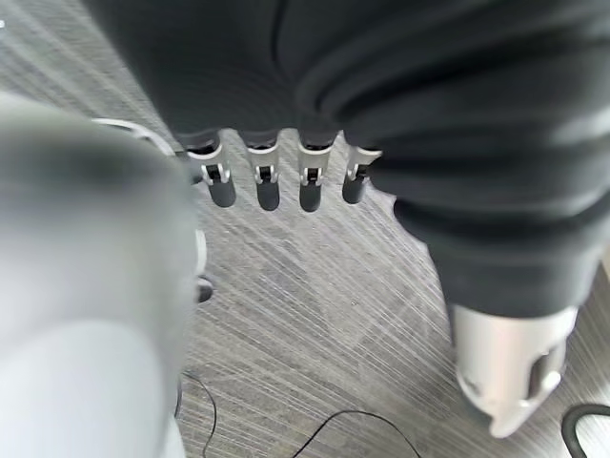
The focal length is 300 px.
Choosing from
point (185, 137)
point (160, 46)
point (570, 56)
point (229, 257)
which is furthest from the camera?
point (229, 257)

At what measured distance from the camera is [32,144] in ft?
0.488

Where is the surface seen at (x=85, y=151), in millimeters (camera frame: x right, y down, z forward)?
(-122, -52, 161)

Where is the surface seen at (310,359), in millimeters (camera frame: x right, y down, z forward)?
(-4, 327, 868)

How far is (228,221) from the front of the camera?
66.4cm

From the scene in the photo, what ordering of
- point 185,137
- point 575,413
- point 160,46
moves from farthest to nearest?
point 575,413 > point 185,137 > point 160,46

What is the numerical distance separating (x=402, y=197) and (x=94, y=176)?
0.551 feet

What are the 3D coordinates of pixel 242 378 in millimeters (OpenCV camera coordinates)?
(-193, 366, 833)

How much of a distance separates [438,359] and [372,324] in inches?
12.68

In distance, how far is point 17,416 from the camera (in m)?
0.131

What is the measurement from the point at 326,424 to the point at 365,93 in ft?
3.637

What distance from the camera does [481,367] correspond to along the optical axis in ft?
0.298

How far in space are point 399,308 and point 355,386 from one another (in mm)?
299

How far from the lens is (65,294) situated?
15.0 centimetres

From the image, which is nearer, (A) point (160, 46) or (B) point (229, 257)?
(A) point (160, 46)

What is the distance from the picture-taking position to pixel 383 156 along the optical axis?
7.2 centimetres

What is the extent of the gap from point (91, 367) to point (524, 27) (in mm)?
210

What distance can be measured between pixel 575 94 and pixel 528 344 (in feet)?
0.204

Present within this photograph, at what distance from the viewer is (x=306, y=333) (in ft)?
2.730

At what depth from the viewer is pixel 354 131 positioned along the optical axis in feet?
0.235

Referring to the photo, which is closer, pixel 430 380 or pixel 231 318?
pixel 231 318

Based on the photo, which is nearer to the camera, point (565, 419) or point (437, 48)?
point (437, 48)

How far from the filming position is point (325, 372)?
902mm
